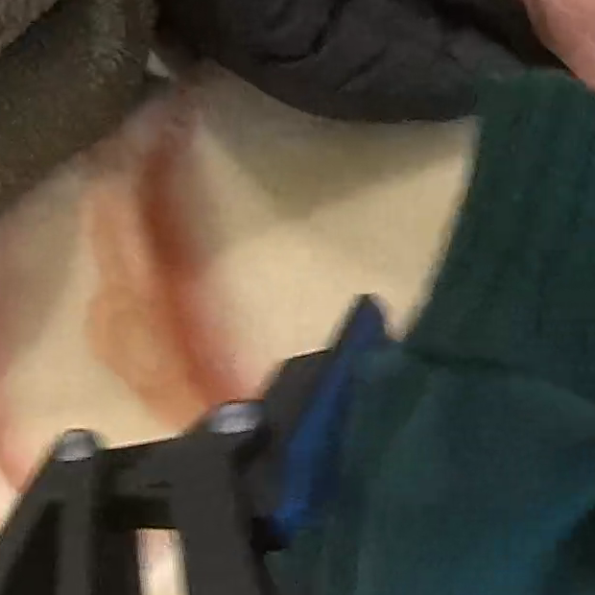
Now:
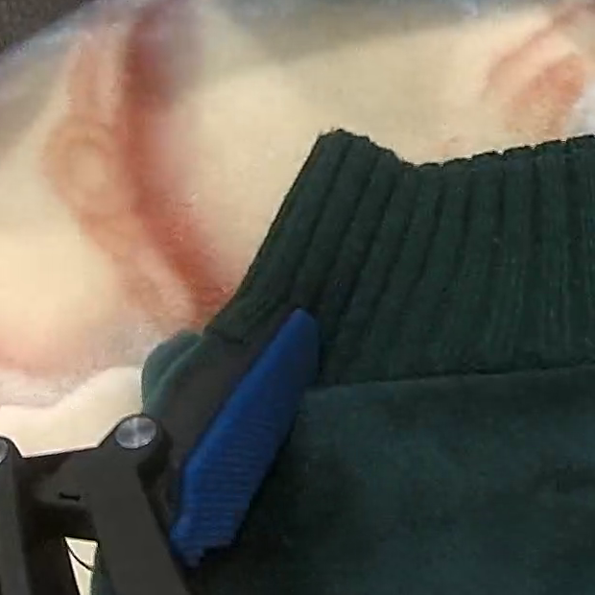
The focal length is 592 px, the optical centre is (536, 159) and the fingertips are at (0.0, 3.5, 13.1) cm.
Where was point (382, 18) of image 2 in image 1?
[387, 158]
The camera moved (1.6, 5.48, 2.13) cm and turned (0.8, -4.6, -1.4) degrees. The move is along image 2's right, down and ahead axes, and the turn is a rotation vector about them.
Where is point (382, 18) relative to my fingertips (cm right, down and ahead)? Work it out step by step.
Same point in image 1: (387, 158)
Lens distortion: small
With the camera's turn undone = (387, 158) rotated by (-0.8, 4.6, 1.4) degrees = (437, 163)
Disparity in y = 163 - 18 = 145 px
Pixels from centre = 163 - 159 = 4 px
Depth = (focal length * move down - pixels from centre * move ahead) / disparity = (592 * 5.48 - 4 * 2.13) / 145 = (3244.16 - 8.52) / 145 = 3235.64 / 145 = 22.3 cm
Right of the camera: about -6.1 cm
Down from the camera: about -5.5 cm
From the fingertips = (right, down, depth) - fingertips = (-6.1, -5.5, 22.3) - (0.0, 3.5, 13.1) = (-6.1, -9.0, 9.2) cm
Between the fingers? no
